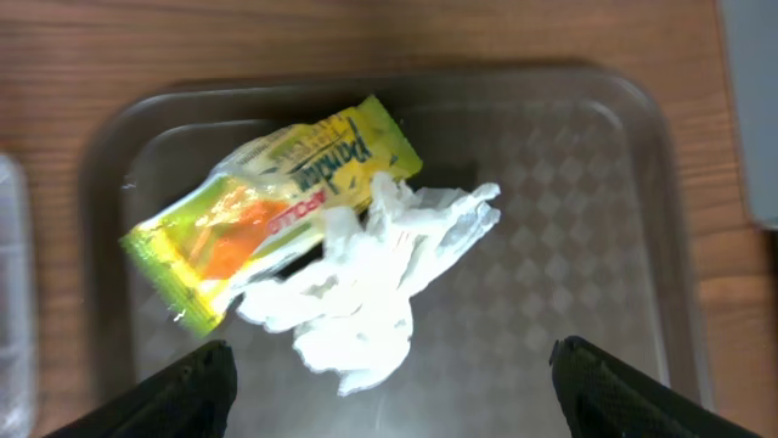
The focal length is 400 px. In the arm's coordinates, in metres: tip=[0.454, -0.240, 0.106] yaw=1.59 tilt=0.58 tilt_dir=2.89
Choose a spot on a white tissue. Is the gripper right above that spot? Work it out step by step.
White tissue: at (342, 302)
Where the gripper would land: (355, 310)
Offset right in the image ≈ -0.006 m
Offset up in the image ≈ 0.004 m
Image right, in the arm's axes = (cos(yaw), sin(yaw)) = (cos(1.59), sin(1.59)) = (-0.019, 1.000)
Image up, in the arm's axes = (-sin(yaw), cos(yaw)) = (-1.000, -0.019)
Move = offset right × image right + offset up × image up = -0.006 × (-0.019, 1.000) + 0.004 × (-1.000, -0.019) = (-0.004, -0.006) m
New position = tip + move = (0.454, -0.240) + (-0.004, -0.006) = (0.450, -0.246) m
Length of the move = √((-0.004)² + (-0.006)²) = 0.007 m
Lined up (within 0.02 m)? 0.007 < 0.02, so yes
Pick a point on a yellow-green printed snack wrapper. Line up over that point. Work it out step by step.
Yellow-green printed snack wrapper: at (244, 225)
Where the gripper would land: (355, 310)
Offset right in the image ≈ -0.051 m
Offset up in the image ≈ 0.039 m
Image right, in the arm's axes = (cos(yaw), sin(yaw)) = (cos(1.59), sin(1.59)) = (-0.019, 1.000)
Image up, in the arm's axes = (-sin(yaw), cos(yaw)) = (-1.000, -0.019)
Move = offset right × image right + offset up × image up = -0.051 × (-0.019, 1.000) + 0.039 × (-1.000, -0.019) = (-0.038, -0.052) m
New position = tip + move = (0.454, -0.240) + (-0.038, -0.052) = (0.416, -0.292) m
Length of the move = √((-0.038)² + (-0.052)²) = 0.064 m
Already lined up (within 0.02 m)? 0.064 ≥ 0.02, so no
